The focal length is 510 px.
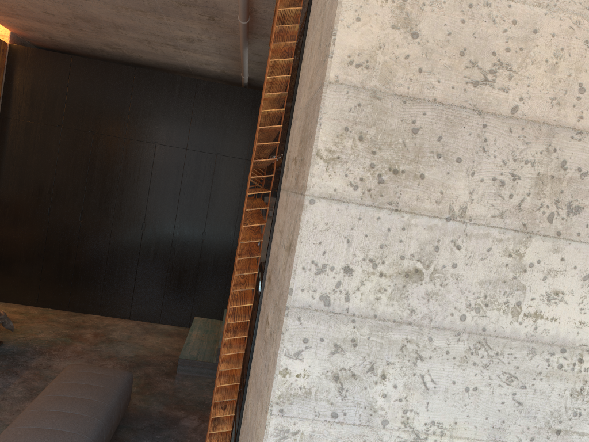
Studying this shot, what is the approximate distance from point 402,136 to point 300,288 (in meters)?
0.32

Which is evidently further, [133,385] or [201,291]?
[201,291]

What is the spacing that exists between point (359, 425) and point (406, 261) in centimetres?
31

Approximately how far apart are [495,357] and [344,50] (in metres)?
0.62

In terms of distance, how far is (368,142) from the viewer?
899 mm

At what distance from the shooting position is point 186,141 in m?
6.15

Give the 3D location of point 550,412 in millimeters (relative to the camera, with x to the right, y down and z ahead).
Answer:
(487, 365, 971)

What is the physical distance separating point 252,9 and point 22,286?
444 cm

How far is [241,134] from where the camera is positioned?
621cm

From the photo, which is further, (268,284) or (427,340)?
(268,284)

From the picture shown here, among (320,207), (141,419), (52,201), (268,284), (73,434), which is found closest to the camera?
(320,207)

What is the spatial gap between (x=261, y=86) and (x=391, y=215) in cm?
600

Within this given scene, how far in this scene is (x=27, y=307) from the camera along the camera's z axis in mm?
6084

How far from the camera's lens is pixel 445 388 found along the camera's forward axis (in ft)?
3.11

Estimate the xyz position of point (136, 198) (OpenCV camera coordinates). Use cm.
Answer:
(-191, -27, 615)

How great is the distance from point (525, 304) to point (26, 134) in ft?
20.6

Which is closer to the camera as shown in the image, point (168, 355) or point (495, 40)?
point (495, 40)

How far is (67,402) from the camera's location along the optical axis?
124 inches

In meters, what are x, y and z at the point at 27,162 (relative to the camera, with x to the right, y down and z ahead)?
(-3.14, -0.69, 6.00)

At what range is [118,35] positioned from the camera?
17.2 feet

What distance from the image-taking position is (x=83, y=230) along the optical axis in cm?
612

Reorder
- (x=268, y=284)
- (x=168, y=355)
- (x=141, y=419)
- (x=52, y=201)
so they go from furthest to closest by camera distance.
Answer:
(x=52, y=201) > (x=168, y=355) > (x=141, y=419) > (x=268, y=284)

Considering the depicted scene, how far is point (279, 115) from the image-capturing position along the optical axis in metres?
1.70
